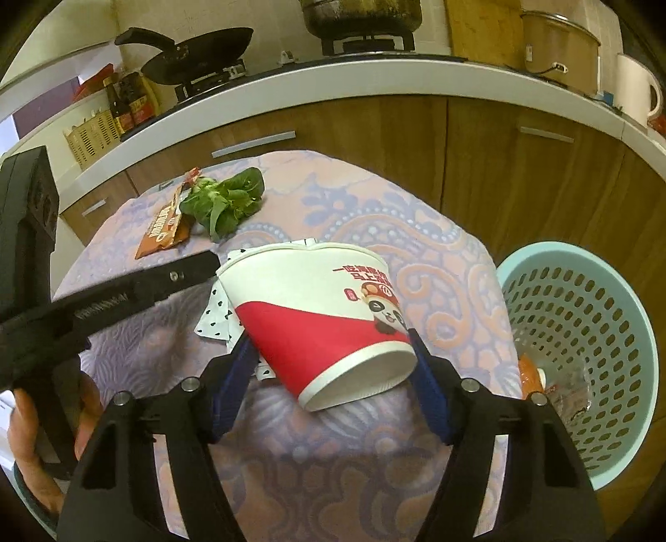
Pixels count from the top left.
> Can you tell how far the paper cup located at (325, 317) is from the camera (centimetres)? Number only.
9.0
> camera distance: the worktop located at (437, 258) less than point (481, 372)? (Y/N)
N
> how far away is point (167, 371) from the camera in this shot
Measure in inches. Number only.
5.4
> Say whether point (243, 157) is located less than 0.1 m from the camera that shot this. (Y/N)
N
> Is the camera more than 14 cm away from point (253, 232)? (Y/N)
Y
